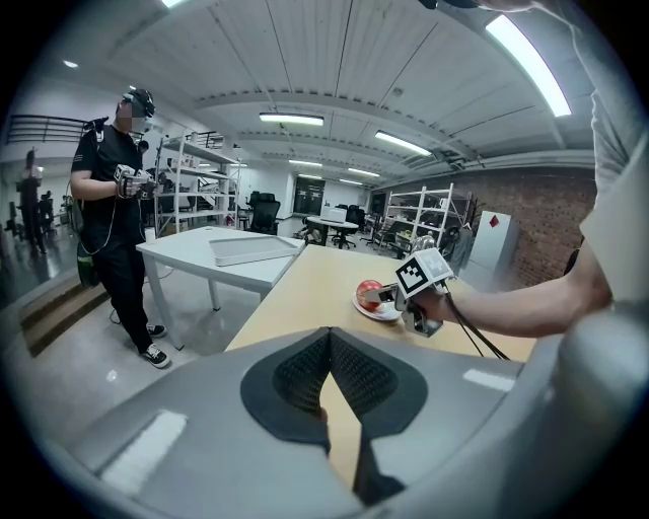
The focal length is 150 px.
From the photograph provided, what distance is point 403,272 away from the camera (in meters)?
0.271

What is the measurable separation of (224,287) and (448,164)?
4.865m

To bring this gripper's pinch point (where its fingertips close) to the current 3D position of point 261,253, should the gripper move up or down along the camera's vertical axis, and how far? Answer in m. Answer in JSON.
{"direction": "up", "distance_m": 0.063}

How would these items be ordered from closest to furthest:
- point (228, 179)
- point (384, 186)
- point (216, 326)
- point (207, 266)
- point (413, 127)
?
point (207, 266) → point (216, 326) → point (413, 127) → point (228, 179) → point (384, 186)

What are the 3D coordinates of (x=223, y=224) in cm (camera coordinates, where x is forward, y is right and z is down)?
(379.7, -290.9, -89.7)

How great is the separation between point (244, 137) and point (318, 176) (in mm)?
2802

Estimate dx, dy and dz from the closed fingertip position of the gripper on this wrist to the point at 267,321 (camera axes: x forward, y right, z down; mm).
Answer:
(207, -143, 95)

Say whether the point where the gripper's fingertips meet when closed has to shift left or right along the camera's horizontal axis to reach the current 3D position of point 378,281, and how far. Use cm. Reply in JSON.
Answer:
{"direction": "right", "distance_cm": 20.8}

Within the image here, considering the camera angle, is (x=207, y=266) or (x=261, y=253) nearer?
(x=207, y=266)

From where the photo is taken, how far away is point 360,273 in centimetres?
66.8

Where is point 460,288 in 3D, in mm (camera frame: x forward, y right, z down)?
(660, 717, 173)

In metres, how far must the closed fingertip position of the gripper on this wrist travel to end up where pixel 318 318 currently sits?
0.268

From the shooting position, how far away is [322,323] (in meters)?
0.342

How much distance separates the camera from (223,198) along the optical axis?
354.2 centimetres

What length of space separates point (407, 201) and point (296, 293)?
5.236 metres

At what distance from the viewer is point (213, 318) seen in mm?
1127

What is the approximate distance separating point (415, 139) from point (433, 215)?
192.0cm

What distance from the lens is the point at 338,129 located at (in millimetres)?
2969

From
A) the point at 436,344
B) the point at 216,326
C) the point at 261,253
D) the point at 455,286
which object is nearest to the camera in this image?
the point at 436,344

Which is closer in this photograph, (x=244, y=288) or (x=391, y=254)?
(x=244, y=288)

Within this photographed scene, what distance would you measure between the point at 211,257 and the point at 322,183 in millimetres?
5505

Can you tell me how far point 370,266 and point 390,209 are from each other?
4836 mm

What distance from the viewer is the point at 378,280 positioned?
62.3cm

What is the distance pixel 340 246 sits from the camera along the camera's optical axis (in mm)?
3054

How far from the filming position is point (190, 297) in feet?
4.159

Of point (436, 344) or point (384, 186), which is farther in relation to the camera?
point (384, 186)

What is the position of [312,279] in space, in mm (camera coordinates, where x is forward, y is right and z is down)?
(546, -51, 83)
